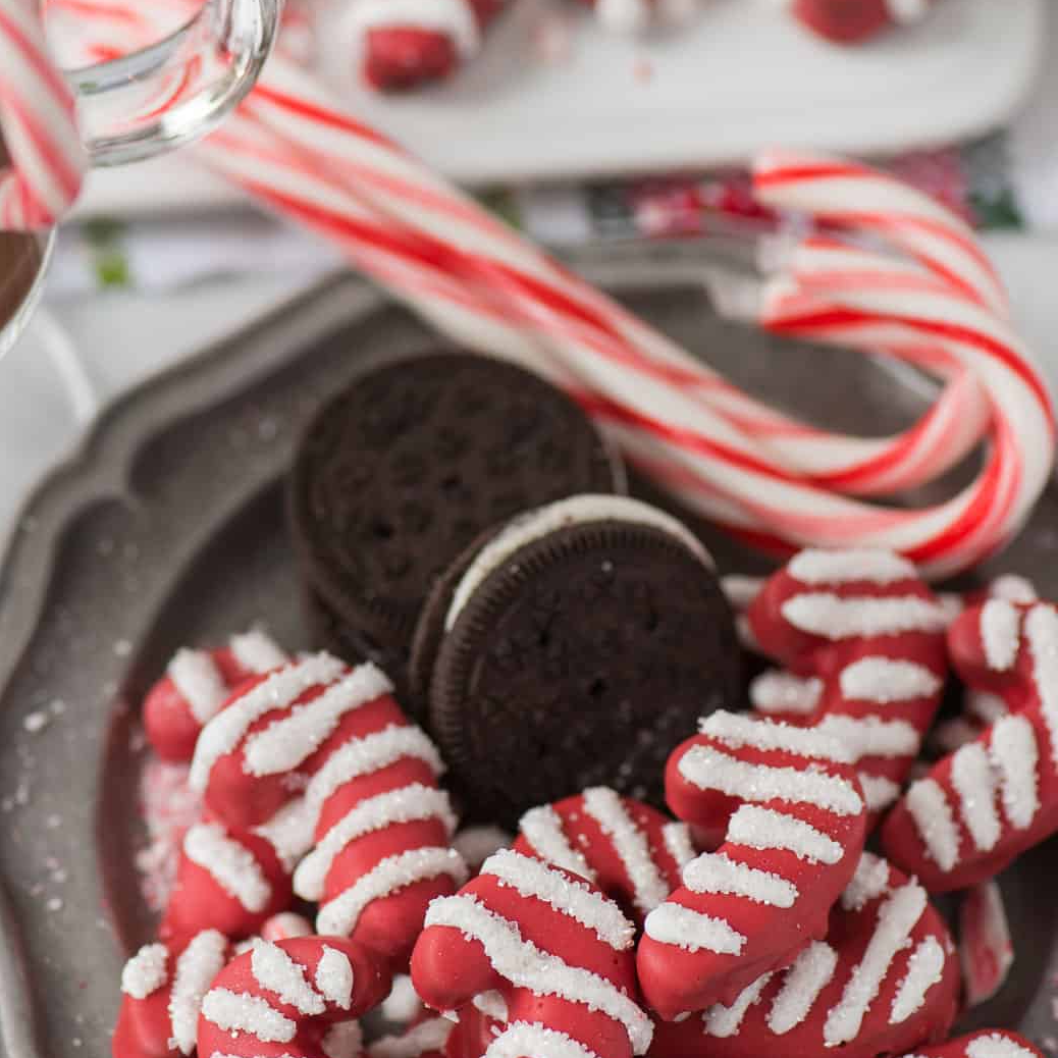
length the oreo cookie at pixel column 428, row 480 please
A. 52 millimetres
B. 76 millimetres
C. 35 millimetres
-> A.
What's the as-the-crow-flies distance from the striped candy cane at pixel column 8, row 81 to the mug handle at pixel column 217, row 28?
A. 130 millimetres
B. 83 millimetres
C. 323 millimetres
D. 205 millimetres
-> B.
